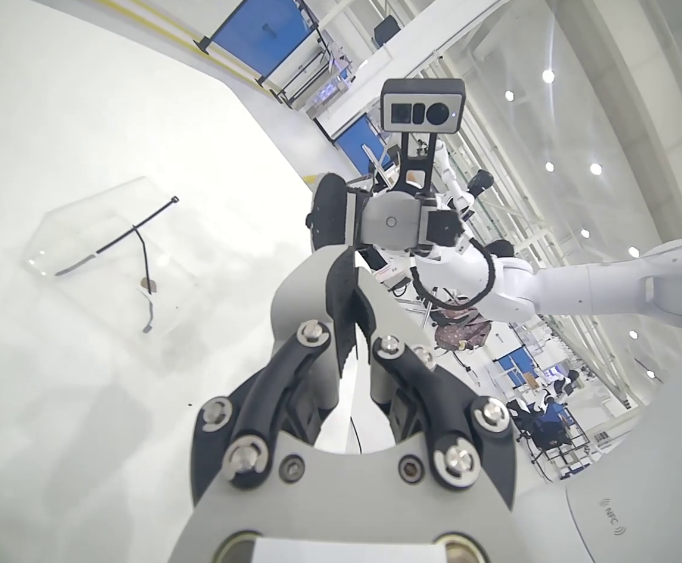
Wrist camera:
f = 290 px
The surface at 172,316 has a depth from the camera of 0.22 m.
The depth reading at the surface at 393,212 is 0.22 m.
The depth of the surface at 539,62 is 3.66 m.
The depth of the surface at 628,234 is 4.13 m.
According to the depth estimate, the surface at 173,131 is 0.37 m from the camera.
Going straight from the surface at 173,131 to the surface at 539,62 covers 5.41 m.
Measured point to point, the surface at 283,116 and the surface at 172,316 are 4.28 m apart.
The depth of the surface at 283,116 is 3.78 m.
